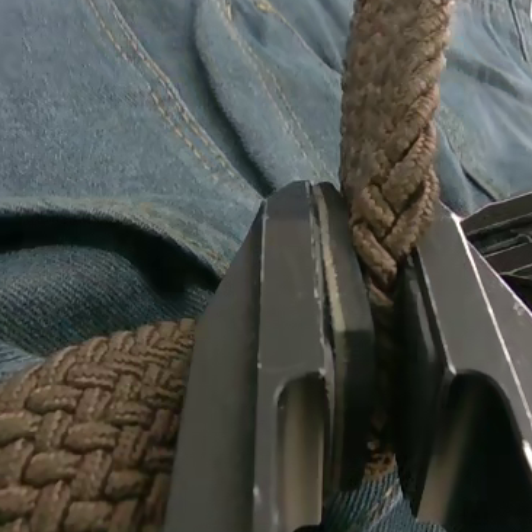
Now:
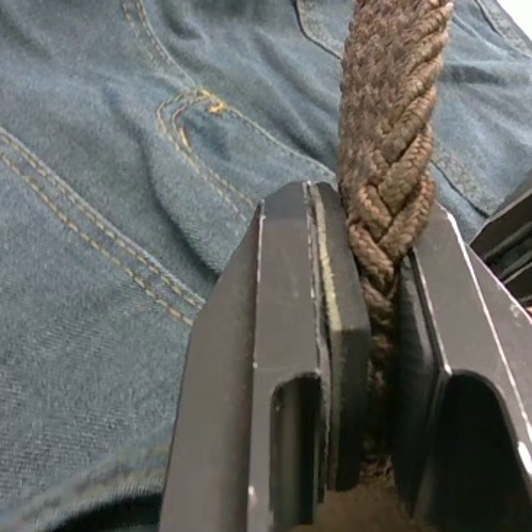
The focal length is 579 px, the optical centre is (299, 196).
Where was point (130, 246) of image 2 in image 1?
[155, 69]
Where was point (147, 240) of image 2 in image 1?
[172, 72]
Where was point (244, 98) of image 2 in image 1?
[291, 13]
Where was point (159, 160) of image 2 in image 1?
[205, 11]
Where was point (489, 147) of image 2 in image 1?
[493, 138]
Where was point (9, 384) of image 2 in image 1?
[15, 120]
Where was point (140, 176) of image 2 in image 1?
[183, 19]
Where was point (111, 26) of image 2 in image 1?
out of view
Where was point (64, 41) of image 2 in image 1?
out of view
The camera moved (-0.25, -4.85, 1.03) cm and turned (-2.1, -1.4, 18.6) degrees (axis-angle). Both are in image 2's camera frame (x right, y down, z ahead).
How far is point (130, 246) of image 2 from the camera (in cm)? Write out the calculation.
In image 1: (155, 69)
Lens distortion: small
Corrected for the turn = (155, 69) rotated by (2.1, 1.4, -18.6) degrees = (132, 98)
Parallax in y = 98 - 246 = -148 px
Pixels from centre = 98 - 196 = -98 px
Depth = (focal length * move down - pixels from centre * move ahead) / parallax = (579 * (-4.85) - (-98) * 1.03) / (-148) = (-2808.15 - (-100.94)) / (-148) = -2707.21 / (-148) = 18.3 cm
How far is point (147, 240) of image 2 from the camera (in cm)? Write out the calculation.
In image 1: (172, 72)
Lens distortion: small
Corrected for the turn = (172, 72) rotated by (2.1, 1.4, -18.6) degrees = (149, 96)
Parallax in y = 96 - 240 = -144 px
Pixels from centre = 96 - 196 = -100 px
Depth = (focal length * move down - pixels from centre * move ahead) / parallax = (579 * (-4.85) - (-100) * 1.03) / (-144) = (-2808.15 - (-103)) / (-144) = -2705.15 / (-144) = 18.8 cm
